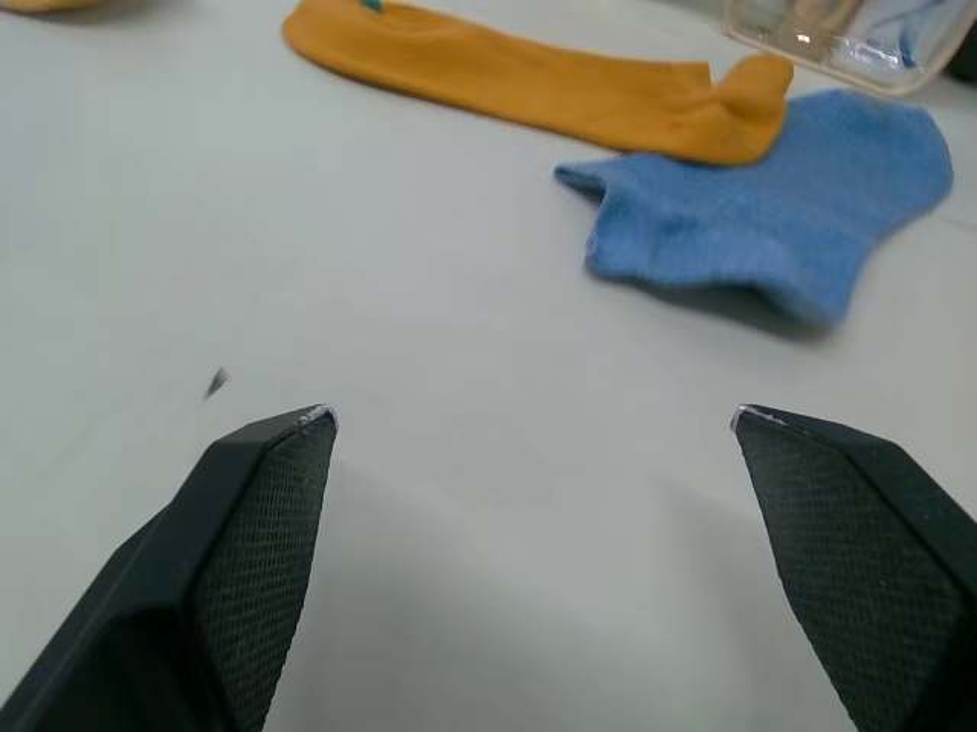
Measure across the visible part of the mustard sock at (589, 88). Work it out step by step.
Actual size ≈ 20.7 cm
Endpoints: (292, 47), (783, 115)
Apparent size = √((783 - 292)² + (115 - 47)²) = 496 px
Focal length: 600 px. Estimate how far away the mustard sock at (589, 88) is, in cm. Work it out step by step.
Depth = focal length × actual size / apparent size = 600 × 20.7 / 496 = 25.0 cm
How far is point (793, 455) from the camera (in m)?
0.09
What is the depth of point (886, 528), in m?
0.07
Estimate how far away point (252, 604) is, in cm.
6.7
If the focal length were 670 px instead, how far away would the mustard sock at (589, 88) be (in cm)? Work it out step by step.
Depth = focal length × actual size / apparent size = 670 × 20.7 / 496 = 28.0 cm
